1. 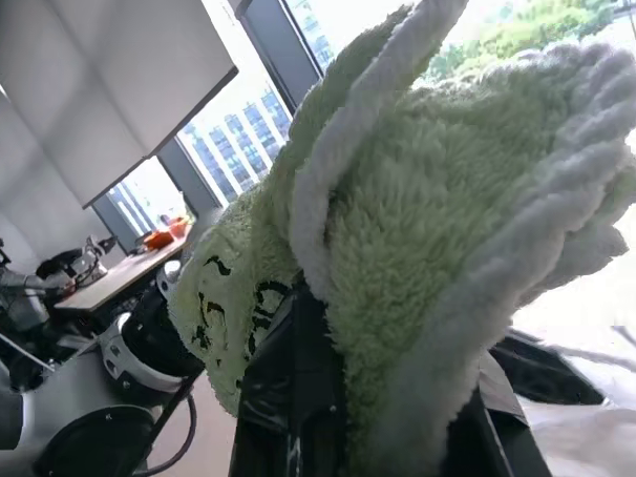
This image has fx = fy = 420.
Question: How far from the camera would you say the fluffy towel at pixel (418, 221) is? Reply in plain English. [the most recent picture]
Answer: About 2.5 in from the camera.

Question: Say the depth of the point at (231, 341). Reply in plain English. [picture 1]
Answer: Looks like 4.5 in.

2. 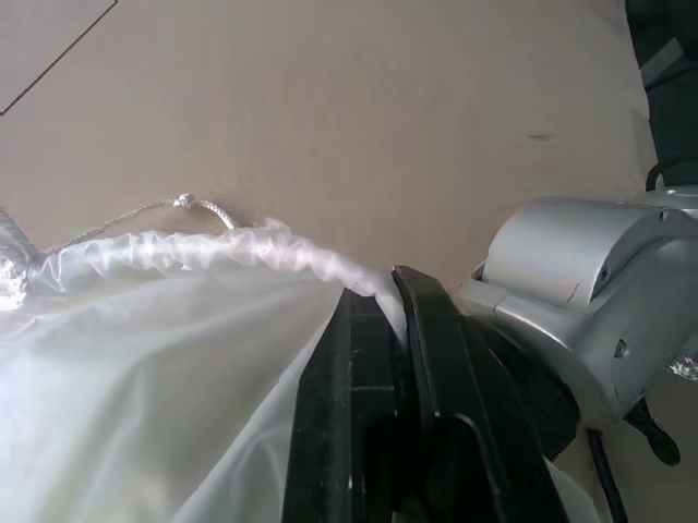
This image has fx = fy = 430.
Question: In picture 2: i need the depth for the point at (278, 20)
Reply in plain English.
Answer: I'd estimate 10.5 in.

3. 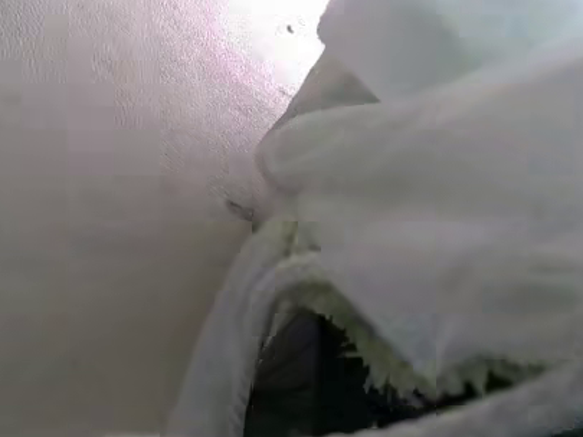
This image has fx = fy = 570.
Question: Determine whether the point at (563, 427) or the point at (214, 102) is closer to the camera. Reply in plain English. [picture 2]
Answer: Closer: the point at (563, 427)

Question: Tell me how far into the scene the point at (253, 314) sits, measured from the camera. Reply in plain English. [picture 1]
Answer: 4.3 in from the camera.

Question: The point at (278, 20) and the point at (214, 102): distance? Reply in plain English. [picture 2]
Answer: Roughly 3.3 in.

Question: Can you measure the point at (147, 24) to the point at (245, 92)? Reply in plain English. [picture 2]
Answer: Around 2.8 in.

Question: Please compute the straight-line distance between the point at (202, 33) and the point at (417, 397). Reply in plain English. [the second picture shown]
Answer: My estimate is 10.1 in.

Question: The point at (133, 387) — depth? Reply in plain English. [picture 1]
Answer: 10.6 in from the camera.

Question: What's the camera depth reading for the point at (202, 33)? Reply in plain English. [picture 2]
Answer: Around 9.7 in.

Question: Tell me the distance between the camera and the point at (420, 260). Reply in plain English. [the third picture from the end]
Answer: Estimated at 2.4 in.

